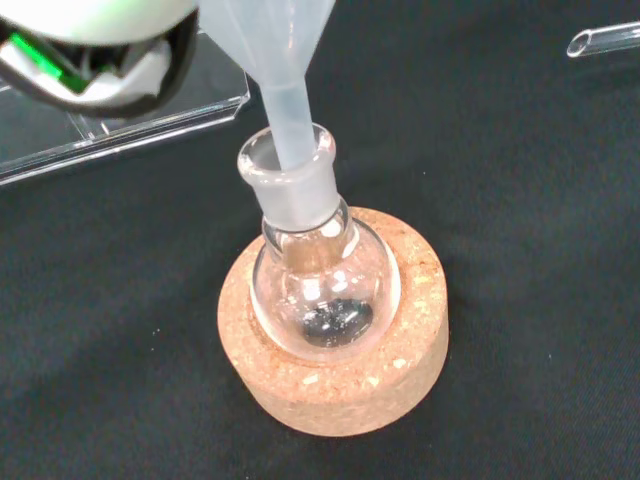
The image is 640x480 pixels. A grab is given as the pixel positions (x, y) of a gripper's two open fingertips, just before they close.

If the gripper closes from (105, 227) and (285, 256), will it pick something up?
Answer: No

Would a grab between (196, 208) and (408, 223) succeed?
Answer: Yes

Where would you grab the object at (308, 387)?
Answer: [[224, 240], [387, 189]]

